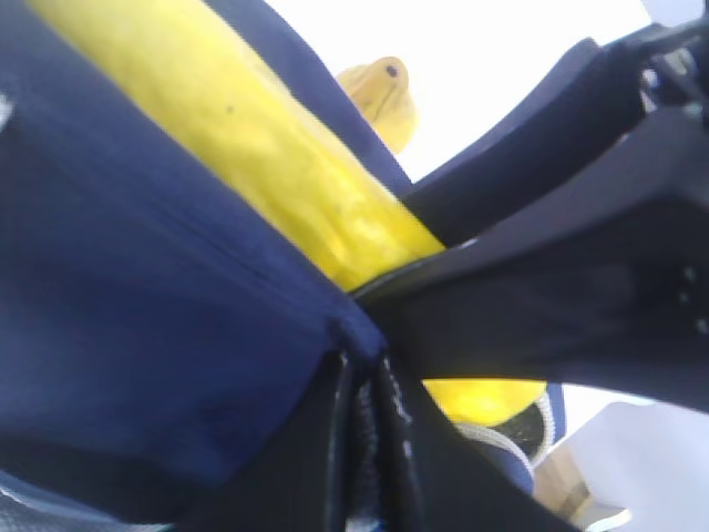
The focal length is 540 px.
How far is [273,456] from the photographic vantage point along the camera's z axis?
3.30 inches

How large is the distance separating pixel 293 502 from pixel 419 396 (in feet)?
0.123

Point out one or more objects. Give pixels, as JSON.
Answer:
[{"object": "pear", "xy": [382, 100]}, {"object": "lunch bag", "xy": [144, 333]}, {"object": "banana", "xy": [277, 166]}]

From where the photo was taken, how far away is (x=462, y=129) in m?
0.428

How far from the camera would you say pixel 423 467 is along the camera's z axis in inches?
3.17

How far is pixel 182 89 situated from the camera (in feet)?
0.352

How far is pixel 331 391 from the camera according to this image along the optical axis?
0.353 ft

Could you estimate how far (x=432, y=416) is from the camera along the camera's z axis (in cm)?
9.6

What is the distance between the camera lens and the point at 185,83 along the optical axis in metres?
0.107

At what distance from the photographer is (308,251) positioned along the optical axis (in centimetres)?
11.7

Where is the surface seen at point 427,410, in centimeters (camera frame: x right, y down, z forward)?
(1.3, 2.9, 9.7)

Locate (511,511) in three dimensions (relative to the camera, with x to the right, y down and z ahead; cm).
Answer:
(1.9, 3.3, 6.8)
